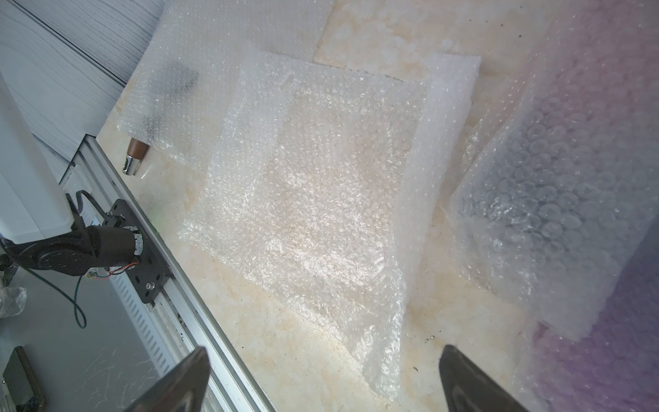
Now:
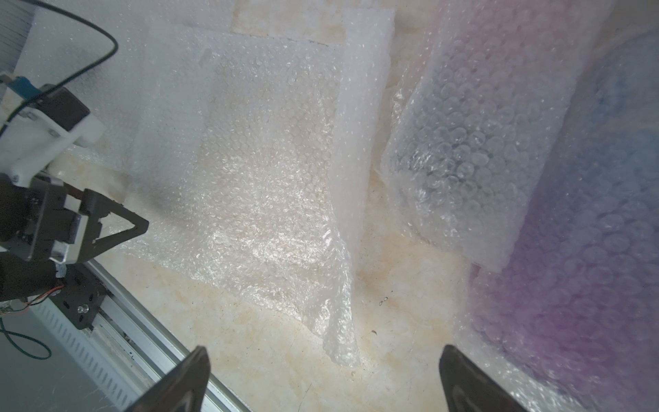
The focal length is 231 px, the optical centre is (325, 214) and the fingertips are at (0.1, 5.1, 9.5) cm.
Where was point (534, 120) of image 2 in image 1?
[638, 189]
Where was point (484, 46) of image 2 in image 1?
[586, 108]
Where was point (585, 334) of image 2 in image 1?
out of view
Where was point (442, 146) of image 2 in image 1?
[527, 201]
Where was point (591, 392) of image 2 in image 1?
out of view
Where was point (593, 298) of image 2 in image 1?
out of view
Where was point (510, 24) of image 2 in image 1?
[619, 89]
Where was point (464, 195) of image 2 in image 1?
[548, 255]
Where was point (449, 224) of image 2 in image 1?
[527, 281]
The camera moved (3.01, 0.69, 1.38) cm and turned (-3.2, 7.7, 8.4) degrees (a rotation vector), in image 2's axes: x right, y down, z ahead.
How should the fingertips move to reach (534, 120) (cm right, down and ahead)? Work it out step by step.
Same point in image 1: (638, 189)
Lens distortion: small
Corrected for the turn = (638, 189) rotated by (3.2, -7.7, -8.4) degrees = (560, 143)
Shift in x = 560 - 534 = 26 px
Pixels from centre = 560 - 325 = 235 px
Depth = (focal length * move right - pixels from centre * move ahead) / shift = (231 * 3.01 - 235 * 1.38) / 26 = (695.31 - 324.3) / 26 = 371.01 / 26 = 14.3 cm
Right of the camera ~ 12.9 cm
Down from the camera ~ -5.4 cm
From the fingertips = (right, down, depth) - fingertips = (12.9, -5.4, 14.3) - (0.1, 5.1, 9.5) = (12.8, -10.5, 4.8) cm
Between the fingers? no
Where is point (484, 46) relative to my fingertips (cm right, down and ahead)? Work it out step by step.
Same point in image 1: (586, 108)
Lens distortion: small
Corrected for the turn = (586, 108) rotated by (3.2, -7.7, -8.4) degrees = (514, 75)
Shift in x = 514 - 484 = 30 px
Pixels from centre = 514 - 325 = 189 px
Depth = (focal length * move right - pixels from centre * move ahead) / shift = (231 * 3.01 - 189 * 1.38) / 30 = (695.31 - 260.82) / 30 = 434.49 / 30 = 14.5 cm
Right of the camera ~ 10.0 cm
Down from the camera ~ -9.8 cm
From the fingertips = (right, down, depth) - fingertips = (10.0, -9.8, 14.5) - (0.1, 5.1, 9.5) = (9.9, -14.9, 5.0) cm
Between the fingers? no
